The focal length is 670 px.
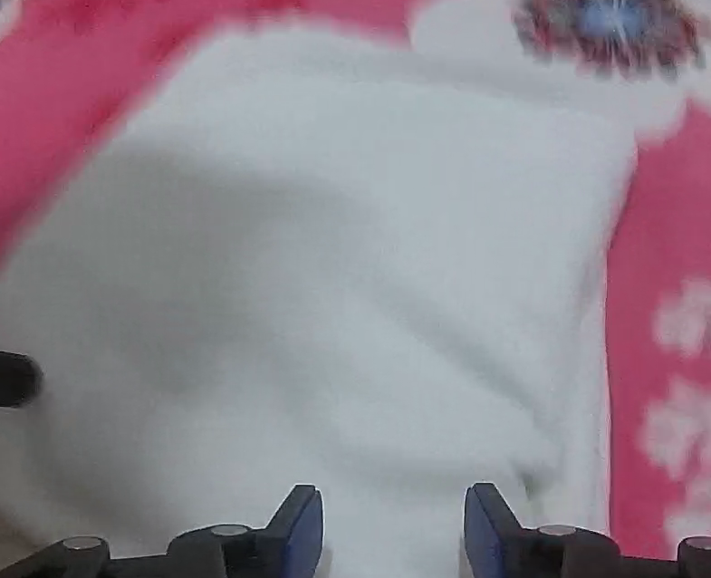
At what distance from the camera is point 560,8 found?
40.6cm

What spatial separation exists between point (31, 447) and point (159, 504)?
2.44 inches

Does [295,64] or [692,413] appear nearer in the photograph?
[692,413]

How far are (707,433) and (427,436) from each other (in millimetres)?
105

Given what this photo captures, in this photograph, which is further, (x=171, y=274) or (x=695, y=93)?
(x=695, y=93)

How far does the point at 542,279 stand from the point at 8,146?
34.1cm

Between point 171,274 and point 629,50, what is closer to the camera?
point 171,274

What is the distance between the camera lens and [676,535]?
0.637 feet

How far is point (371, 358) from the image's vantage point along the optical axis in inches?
8.63

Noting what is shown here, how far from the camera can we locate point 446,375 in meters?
0.21

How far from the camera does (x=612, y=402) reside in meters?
0.23

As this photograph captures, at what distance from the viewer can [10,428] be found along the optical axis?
0.738ft

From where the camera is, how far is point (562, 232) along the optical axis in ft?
0.79

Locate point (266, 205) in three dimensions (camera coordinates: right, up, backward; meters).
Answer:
(-0.037, 0.035, -0.281)

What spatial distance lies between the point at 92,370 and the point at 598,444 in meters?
0.17

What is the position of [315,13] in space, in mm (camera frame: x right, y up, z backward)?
(-28, 185, -435)

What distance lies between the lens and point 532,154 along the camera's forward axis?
0.28m
